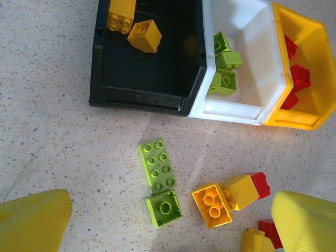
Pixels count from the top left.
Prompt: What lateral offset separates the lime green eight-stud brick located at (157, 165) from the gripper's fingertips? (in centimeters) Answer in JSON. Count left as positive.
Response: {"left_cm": 1.6}

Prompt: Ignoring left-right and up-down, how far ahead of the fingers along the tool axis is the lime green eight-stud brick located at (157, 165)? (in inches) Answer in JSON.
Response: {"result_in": 5.2}

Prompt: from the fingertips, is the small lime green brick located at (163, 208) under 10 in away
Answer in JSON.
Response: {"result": true}

